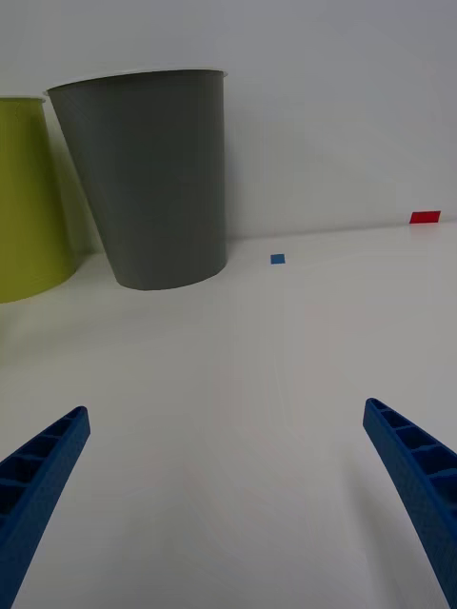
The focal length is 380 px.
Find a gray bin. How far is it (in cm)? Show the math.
Location: (157, 182)
Edge pixels: (134, 73), (154, 289)
Apparent size = sqrt((154 - 134)^2 + (289 - 73)^2) = 217 px
Real size: about 22.8 cm
Depth = focal length * real size / apparent size = 380 * 22.8 / 217 = 39.9 cm
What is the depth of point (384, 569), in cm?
16.1
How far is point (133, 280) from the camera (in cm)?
46.3
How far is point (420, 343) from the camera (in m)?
0.30
